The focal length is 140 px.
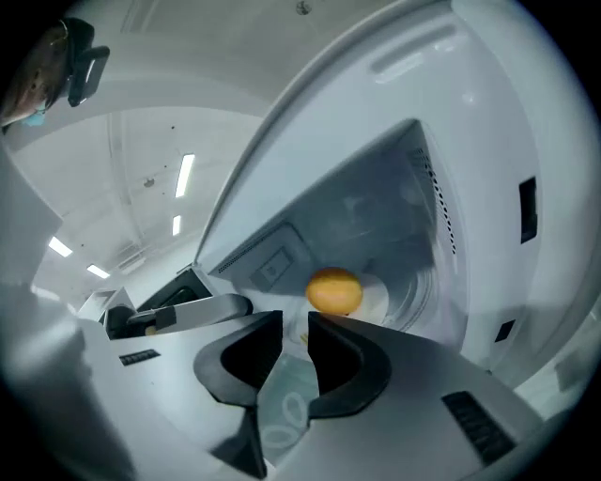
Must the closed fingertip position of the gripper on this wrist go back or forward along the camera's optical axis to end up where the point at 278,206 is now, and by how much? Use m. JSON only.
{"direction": "back", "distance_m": 0.040}

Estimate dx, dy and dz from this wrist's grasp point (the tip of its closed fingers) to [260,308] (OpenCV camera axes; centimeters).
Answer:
(-7.5, 9.6, 18.1)

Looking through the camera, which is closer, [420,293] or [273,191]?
[273,191]

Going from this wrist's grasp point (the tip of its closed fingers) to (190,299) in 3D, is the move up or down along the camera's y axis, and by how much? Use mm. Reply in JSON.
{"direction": "down", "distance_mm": 48}

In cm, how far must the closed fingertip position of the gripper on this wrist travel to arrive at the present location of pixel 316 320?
2.8

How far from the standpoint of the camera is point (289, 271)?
38.4 centimetres

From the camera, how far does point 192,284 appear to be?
0.206 metres

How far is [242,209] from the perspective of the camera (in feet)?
0.254

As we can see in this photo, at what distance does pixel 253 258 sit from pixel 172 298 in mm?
176

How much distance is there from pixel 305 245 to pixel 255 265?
0.168m

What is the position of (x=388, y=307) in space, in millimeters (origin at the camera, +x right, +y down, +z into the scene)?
(123, 92, 165)

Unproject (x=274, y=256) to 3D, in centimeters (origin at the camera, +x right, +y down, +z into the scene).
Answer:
(-6.2, 4.3, 36.9)

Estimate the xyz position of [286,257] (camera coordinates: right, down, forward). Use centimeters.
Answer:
(-3.2, 4.9, 39.7)

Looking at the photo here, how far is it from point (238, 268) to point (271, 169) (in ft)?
0.832

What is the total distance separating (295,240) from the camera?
1.361ft

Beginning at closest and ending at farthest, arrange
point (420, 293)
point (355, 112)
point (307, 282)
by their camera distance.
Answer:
point (355, 112), point (420, 293), point (307, 282)

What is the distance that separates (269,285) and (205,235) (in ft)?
0.767

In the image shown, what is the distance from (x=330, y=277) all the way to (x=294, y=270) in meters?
0.213

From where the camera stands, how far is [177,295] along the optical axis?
7.29 inches

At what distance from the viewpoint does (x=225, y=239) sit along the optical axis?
108 mm

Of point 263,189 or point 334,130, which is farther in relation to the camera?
point 263,189

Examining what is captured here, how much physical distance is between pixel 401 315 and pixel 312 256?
30.3cm

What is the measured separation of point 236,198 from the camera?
76mm

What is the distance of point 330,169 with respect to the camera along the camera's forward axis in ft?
0.156

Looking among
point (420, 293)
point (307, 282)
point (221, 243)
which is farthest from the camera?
point (307, 282)

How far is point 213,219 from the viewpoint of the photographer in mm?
103
